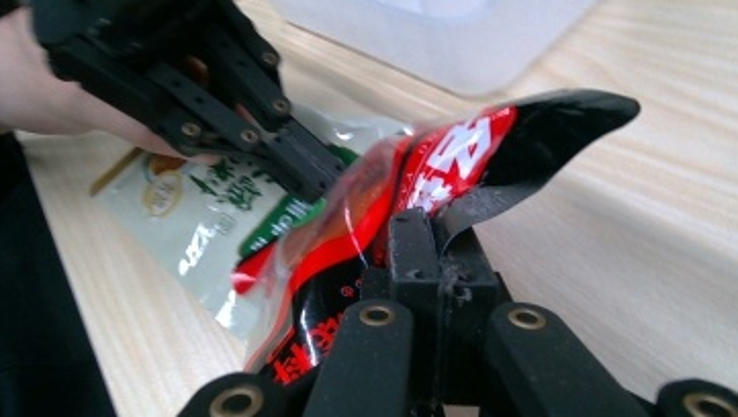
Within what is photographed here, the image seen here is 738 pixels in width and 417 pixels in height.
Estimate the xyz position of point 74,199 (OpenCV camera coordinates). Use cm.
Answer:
(-19.2, -0.6, 29.5)

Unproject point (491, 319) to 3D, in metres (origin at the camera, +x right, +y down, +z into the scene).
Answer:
(0.020, 0.018, 0.071)

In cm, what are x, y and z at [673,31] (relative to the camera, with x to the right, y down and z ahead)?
(14.4, -8.4, 20.5)

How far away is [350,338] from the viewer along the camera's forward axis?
0.066 meters

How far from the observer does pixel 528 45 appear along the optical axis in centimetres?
20.4

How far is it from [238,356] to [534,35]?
0.193 m

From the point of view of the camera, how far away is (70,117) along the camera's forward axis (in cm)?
21.3

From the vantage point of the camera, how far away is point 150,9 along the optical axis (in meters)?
0.161

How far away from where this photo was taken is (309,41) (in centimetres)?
31.2

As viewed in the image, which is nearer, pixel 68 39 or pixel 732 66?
pixel 68 39

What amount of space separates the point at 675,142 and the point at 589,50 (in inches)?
2.73

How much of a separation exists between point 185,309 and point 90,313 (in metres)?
0.060

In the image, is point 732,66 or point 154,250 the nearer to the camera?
point 732,66

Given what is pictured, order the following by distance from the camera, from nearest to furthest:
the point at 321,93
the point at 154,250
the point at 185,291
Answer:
the point at 185,291 → the point at 154,250 → the point at 321,93

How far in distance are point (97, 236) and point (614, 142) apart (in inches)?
10.91

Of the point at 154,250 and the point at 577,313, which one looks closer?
the point at 577,313

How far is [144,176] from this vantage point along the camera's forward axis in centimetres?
26.6

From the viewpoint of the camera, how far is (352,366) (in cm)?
6.0

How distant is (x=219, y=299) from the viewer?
203 millimetres

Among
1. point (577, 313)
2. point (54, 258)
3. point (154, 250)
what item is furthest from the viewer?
point (54, 258)

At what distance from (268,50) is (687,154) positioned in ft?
0.586

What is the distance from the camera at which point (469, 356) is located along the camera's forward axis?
78 millimetres
